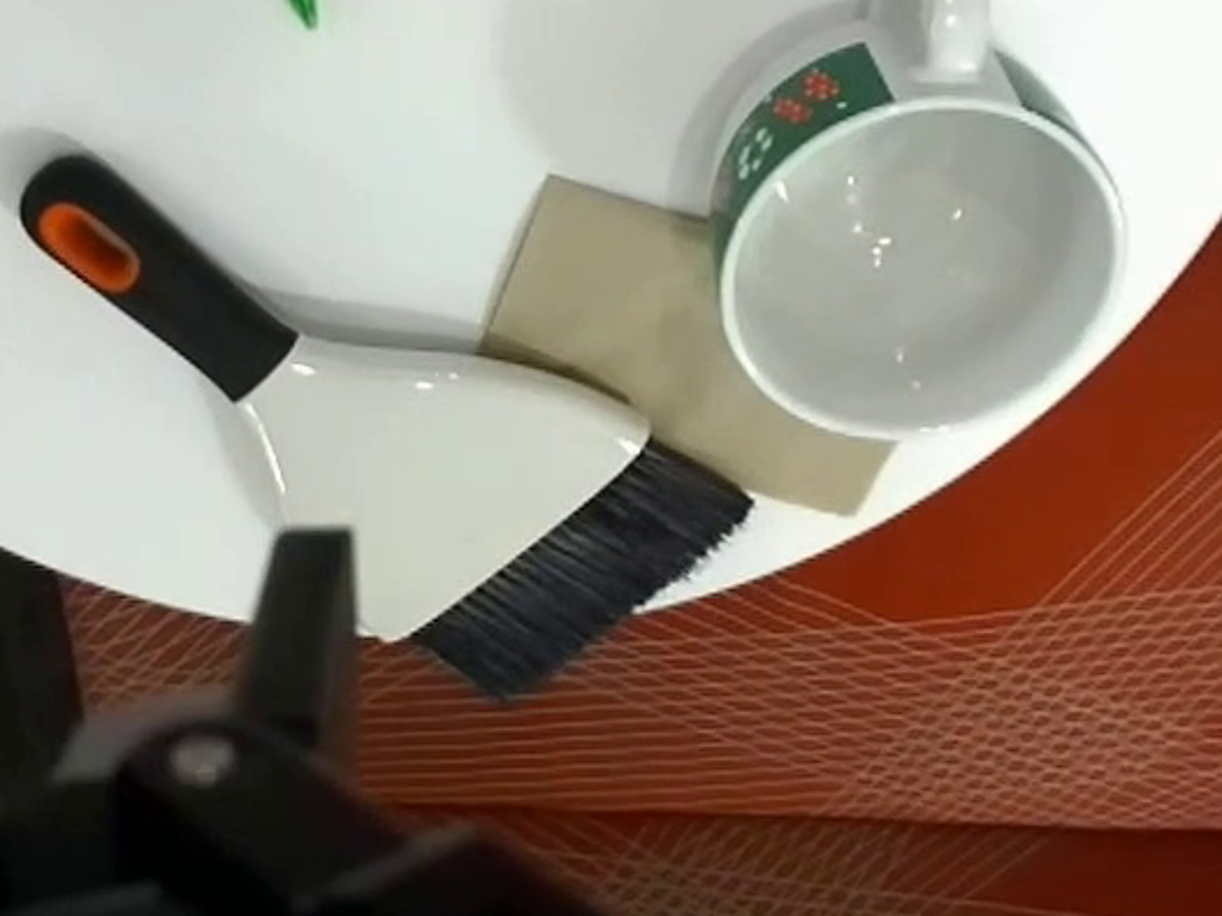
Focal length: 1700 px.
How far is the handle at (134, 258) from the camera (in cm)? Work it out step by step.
True span ≈ 10.0 cm
Opposite edges: (35, 174), (268, 372)
Span in the image = √((268 - 35)² + (372 - 174)²) = 306 px
Distance from the camera = focal length × true span / span in the image = 1700 × 10.0 / 306 = 55.6 cm
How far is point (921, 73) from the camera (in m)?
0.476
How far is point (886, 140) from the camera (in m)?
0.568
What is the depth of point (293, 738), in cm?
12.4
